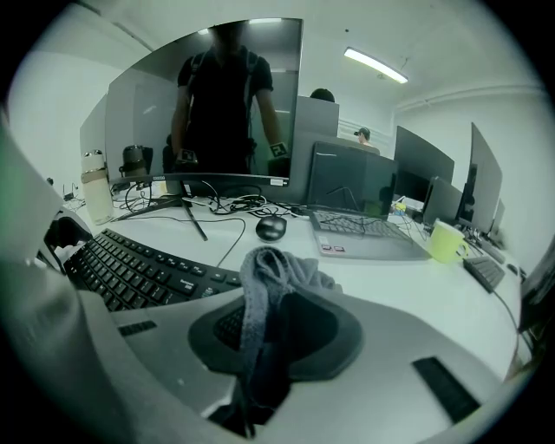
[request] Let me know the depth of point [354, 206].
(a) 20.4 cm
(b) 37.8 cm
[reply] b
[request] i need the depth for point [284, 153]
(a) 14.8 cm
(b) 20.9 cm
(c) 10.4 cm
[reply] b
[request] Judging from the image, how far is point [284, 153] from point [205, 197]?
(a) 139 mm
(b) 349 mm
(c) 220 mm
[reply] b
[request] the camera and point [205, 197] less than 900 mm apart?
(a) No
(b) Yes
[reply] b
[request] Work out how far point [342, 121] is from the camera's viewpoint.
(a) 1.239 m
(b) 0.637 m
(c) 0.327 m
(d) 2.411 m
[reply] d
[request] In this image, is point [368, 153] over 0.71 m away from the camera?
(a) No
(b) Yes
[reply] a
